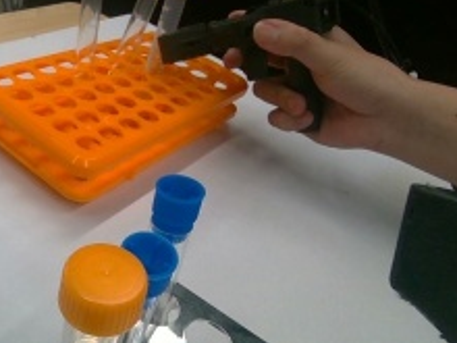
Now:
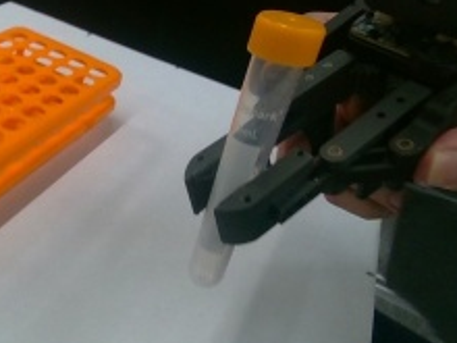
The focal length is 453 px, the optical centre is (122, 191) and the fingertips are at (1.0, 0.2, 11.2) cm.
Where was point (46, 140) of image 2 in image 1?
[186, 129]
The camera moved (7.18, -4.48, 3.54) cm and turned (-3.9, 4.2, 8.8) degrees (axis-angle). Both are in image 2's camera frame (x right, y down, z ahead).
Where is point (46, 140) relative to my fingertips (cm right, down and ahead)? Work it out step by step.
Match in image 1: (186, 129)
Lens distortion: small
With the camera's turn undone = (186, 129) rotated by (3.9, -4.2, -8.8) degrees = (140, 91)
Disparity in x = 140 - 46 = 94 px
Pixels from centre = 140 - 122 = 18 px
Depth = (focal length × move right - pixels from centre × move ahead) / disparity = (453 × 7.18 - 18 × 3.54) / 94 = (3252.54 - 63.72) / 94 = 3188.82 / 94 = 33.9 cm
Right of the camera = (x - centre x) × depth / focal length = (46 - 122) × 33.9 / 453 = -5.7 cm
Down from the camera = (y - centre y) × depth / focal length = (140 - 191) × 33.9 / 453 = -3.8 cm
Offset = (right, down, depth) - fingertips = (-5.7, -3.8, 33.9) - (1.0, 0.2, 11.2) = (-6.7, -4.0, 22.7) cm
Is that point where the fingertips would close? no
